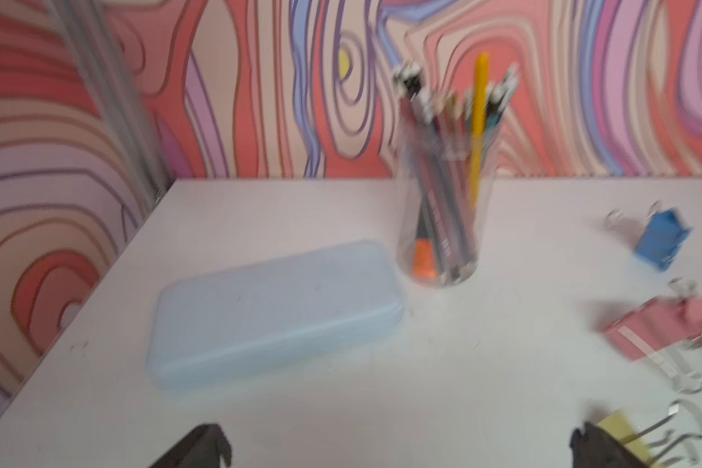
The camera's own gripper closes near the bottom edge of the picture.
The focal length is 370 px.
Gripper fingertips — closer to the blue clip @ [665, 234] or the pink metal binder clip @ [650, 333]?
the pink metal binder clip
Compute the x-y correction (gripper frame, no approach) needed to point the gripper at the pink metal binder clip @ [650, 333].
right: 0.199 m and down: 0.106 m
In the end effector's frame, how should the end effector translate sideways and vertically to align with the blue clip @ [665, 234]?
right: 0.262 m and down: 0.073 m
